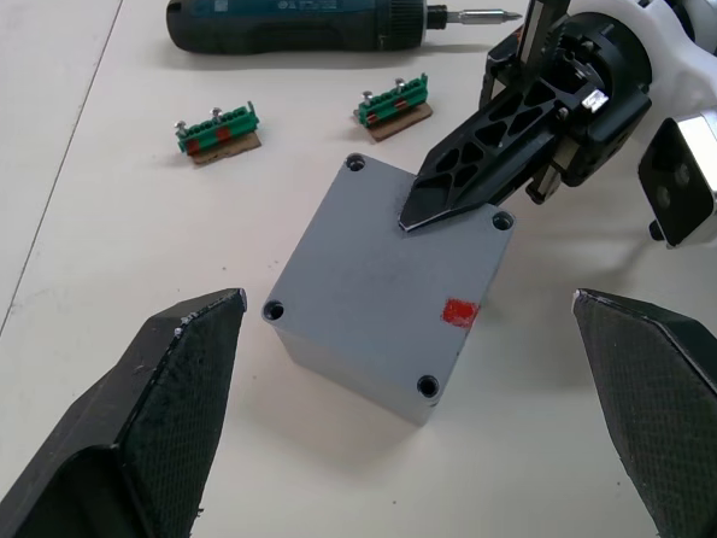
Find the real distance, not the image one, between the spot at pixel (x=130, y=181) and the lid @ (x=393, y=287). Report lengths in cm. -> 19.6 cm.
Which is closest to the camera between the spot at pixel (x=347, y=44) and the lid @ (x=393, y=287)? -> The lid @ (x=393, y=287).
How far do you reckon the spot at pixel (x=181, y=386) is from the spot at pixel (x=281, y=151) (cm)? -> 23.9 cm.
